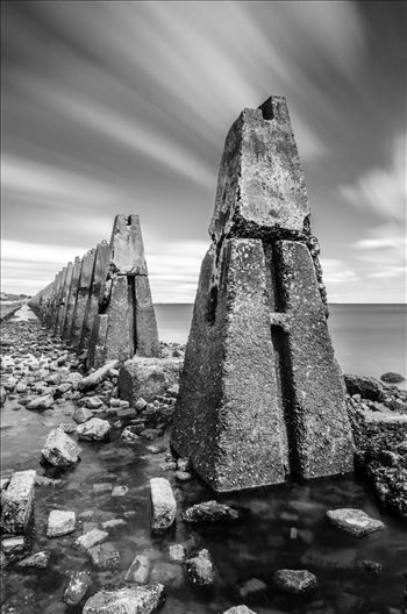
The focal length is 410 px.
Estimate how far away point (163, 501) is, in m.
2.90
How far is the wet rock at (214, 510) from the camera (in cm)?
291.4
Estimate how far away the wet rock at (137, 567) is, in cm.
232.2
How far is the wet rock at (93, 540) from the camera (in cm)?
265.2
